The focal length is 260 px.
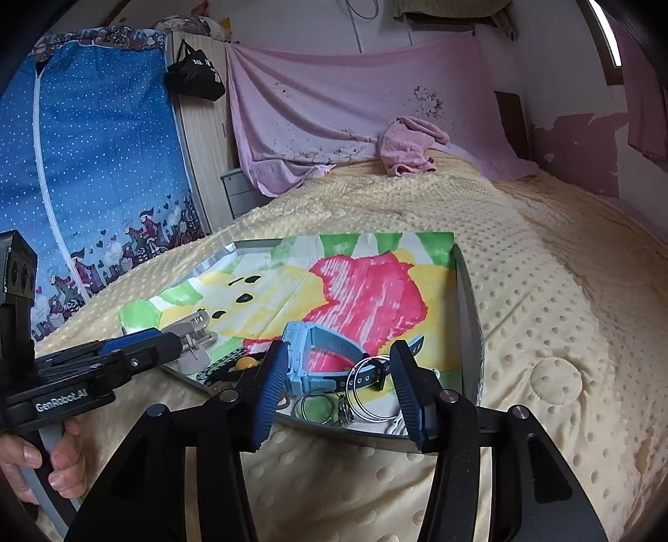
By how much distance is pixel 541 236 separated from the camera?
17.58 inches

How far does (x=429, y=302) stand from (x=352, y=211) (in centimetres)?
38.6

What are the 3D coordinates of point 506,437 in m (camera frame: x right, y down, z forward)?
(0.051, 0.047, 0.053)

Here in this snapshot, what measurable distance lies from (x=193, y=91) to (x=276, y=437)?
150.1 centimetres

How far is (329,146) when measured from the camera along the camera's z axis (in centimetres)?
121.8

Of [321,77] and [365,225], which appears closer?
[365,225]

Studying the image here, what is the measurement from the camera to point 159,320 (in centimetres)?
26.4

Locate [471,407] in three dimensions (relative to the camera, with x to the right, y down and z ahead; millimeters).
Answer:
(43, 40, 66)

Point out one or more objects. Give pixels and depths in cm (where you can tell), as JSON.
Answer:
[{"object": "watch", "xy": [317, 359], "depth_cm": 19.2}, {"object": "bangles", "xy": [368, 390]}]

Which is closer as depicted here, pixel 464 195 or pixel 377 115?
pixel 464 195

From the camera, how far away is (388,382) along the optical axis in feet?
0.56

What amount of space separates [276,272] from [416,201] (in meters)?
0.40

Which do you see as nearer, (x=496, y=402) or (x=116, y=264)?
(x=496, y=402)

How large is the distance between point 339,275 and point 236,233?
0.29 m

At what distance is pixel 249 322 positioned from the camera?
0.26 meters

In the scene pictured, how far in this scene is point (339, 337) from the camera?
187 millimetres

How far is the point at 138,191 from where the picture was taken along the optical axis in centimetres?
77.0

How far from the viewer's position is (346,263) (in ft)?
1.07
